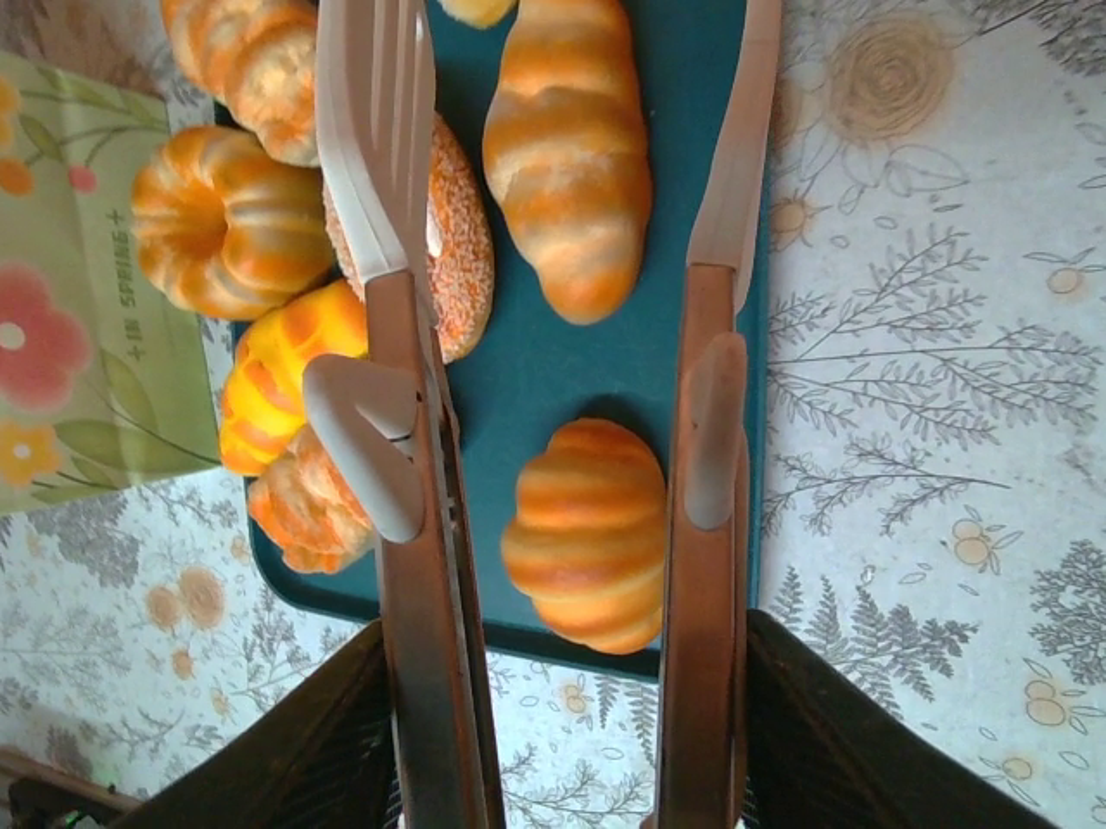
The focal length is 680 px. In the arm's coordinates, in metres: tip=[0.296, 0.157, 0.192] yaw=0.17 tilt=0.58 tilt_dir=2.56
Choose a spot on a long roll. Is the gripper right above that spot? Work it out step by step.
Long roll: at (567, 158)
Going straight down, the gripper lands at: (569, 646)
Gap right in the picture ≈ -0.061 m
Gap up in the picture ≈ 0.111 m
Picture right, in the arm's axes = (cos(yaw), sin(yaw)) = (cos(0.17), sin(0.17)) = (0.986, 0.169)
Picture up, in the arm's axes = (-sin(yaw), cos(yaw)) = (-0.169, 0.986)
Move = gap right · picture right + gap up · picture up = -0.061 · (0.986, 0.169) + 0.111 · (-0.169, 0.986) = (-0.079, 0.099) m
New position = tip + move = (0.296, 0.157) + (-0.079, 0.099) = (0.217, 0.256) m
Length of the move = √((-0.079)² + 0.099²) = 0.127 m
Lined up (within 0.02 m)? 0.127 ≥ 0.02, so no
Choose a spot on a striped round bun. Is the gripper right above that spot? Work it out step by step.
Striped round bun: at (588, 525)
Going straight down, the gripper lands at: (569, 646)
Gap right in the picture ≈ -0.054 m (as if seen from straight overhead; perspective puts the point's pixel right of the landing spot)
Gap up in the picture ≈ -0.018 m (as if seen from straight overhead; perspective puts the point's pixel above the landing spot)
Picture right, in the arm's axes = (cos(yaw), sin(yaw)) = (cos(0.17), sin(0.17)) = (0.986, 0.169)
Picture up, in the arm's axes = (-sin(yaw), cos(yaw)) = (-0.169, 0.986)
Move = gap right · picture right + gap up · picture up = -0.054 · (0.986, 0.169) + (-0.018) · (-0.169, 0.986) = (-0.050, -0.027) m
New position = tip + move = (0.296, 0.157) + (-0.050, -0.027) = (0.246, 0.130) m
Length of the move = √((-0.050)² + (-0.027)²) = 0.057 m
Lined up (within 0.02 m)? 0.057 ≥ 0.02, so no
